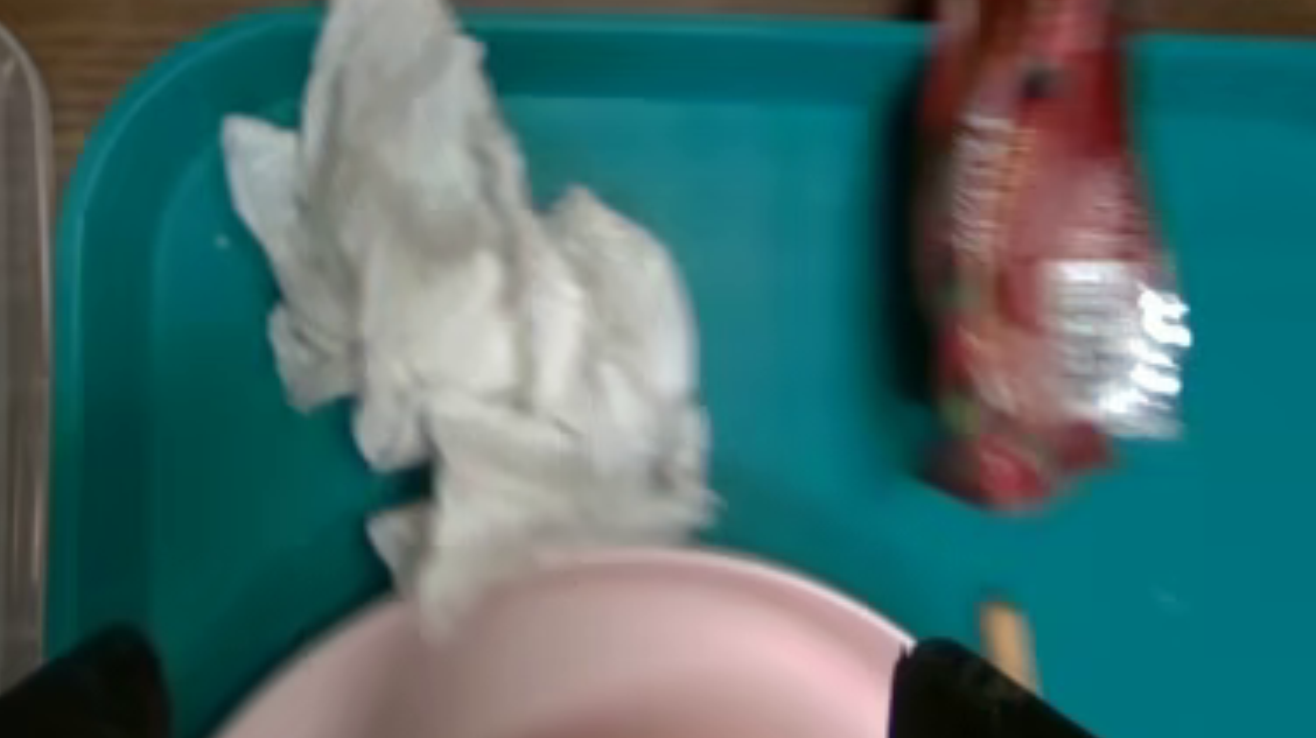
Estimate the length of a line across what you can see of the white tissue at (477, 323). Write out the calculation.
Actual size ≈ 10.8 cm
Edge pixels: (319, 47), (604, 545)
Size in the image = √((604 − 319)² + (545 − 47)²) = 574 px
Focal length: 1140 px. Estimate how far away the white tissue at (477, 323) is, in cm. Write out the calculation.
Distance from the camera = focal length × actual size ÷ size in the image = 1140 × 10.8 ÷ 574 = 21.4 cm
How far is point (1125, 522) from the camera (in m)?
0.249
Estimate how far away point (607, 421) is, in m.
0.218
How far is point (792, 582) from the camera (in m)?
0.218
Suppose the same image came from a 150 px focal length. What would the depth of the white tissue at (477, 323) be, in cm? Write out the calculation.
Distance from the camera = focal length × actual size ÷ size in the image = 150 × 10.8 ÷ 574 = 2.8 cm
